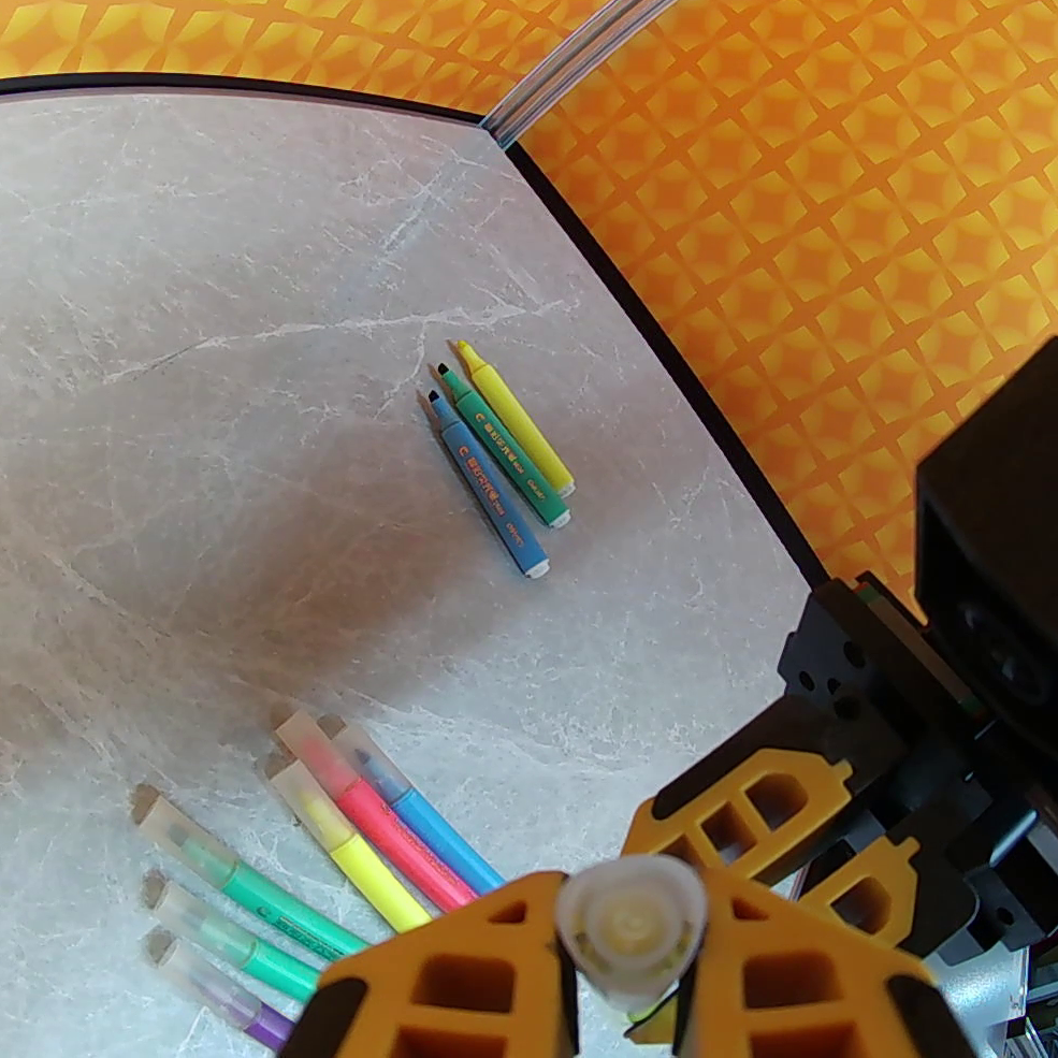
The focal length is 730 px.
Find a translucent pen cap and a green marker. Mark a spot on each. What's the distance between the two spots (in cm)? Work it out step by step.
Translucent pen cap: at (314, 808), depth ≈ 23.9 cm
Green marker: at (495, 437), depth ≈ 42.4 cm
Offset in the image plane ≈ 16.5 cm
Depth offset = 42.4 - 23.9 = 18.5 cm
Total distance = sqrt(offset in the image plane^2 + depth offset^2) = sqrt(16.5^2 + 18.5^2) = 24.8 cm
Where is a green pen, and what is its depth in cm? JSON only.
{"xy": [165, 823], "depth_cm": 18.8}
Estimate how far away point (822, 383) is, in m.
0.715
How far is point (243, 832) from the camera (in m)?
0.219
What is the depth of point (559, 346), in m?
0.556
